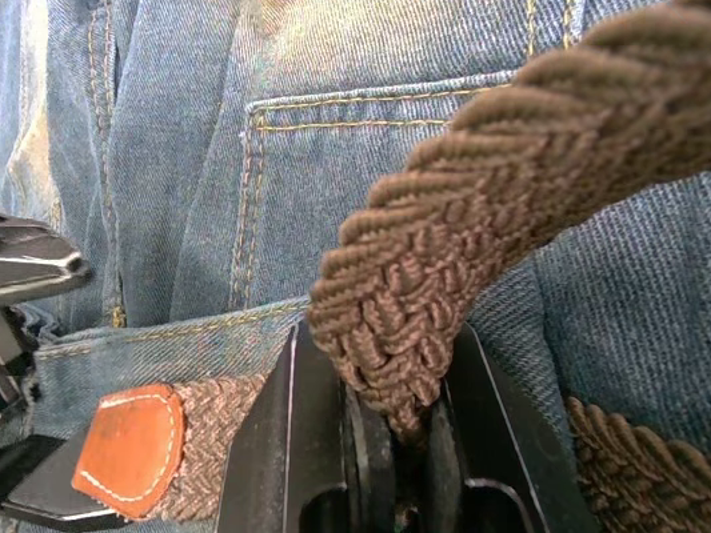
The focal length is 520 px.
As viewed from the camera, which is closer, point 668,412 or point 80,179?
point 668,412

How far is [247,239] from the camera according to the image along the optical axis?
133mm

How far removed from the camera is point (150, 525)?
0.131m

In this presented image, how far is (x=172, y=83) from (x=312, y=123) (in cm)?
6.3

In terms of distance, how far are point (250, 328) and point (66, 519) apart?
70 mm

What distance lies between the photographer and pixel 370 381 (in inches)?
2.55

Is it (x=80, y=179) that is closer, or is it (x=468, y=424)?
(x=468, y=424)

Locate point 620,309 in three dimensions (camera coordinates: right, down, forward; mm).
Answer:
(42, 7, 84)

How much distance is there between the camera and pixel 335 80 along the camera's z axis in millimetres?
118

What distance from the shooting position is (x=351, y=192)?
0.116 m

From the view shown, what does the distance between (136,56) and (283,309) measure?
0.108 m

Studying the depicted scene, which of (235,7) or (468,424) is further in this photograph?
(235,7)

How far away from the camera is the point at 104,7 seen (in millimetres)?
189

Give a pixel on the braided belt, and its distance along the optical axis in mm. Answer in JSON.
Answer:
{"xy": [479, 227], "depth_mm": 58}

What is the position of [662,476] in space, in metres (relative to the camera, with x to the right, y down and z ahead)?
(0.043, 0.030, 0.073)

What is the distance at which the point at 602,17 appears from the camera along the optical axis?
0.297 feet

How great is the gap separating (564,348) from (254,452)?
55 mm

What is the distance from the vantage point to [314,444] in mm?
60
